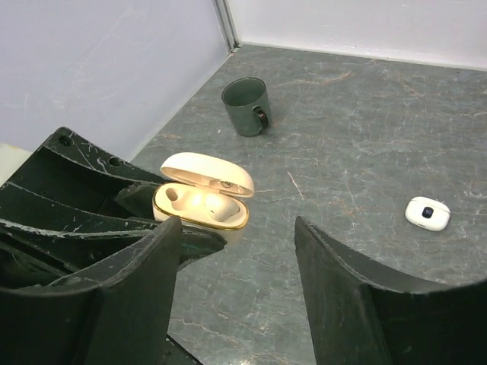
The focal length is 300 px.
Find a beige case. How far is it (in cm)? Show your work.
Location: (202, 174)
Edges: (169, 183), (247, 208)
Span in the image = √((247 − 169)² + (208 − 183)²) = 82 px
True span ≈ 4.7 cm
Depth = focal length × true span / span in the image = 300 × 4.7 / 82 = 17.2 cm
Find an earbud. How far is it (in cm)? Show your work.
Location: (222, 207)
Edges: (207, 193), (230, 217)
Span in the image = √((230 − 207)² + (217 − 193)²) = 33 px
True span ≈ 1.8 cm
Depth = focal length × true span / span in the image = 300 × 1.8 / 33 = 16.4 cm
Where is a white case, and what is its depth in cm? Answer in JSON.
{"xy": [435, 223], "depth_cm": 40.8}
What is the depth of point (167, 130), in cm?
71.5
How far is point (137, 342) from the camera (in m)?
0.086
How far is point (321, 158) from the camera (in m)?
0.549
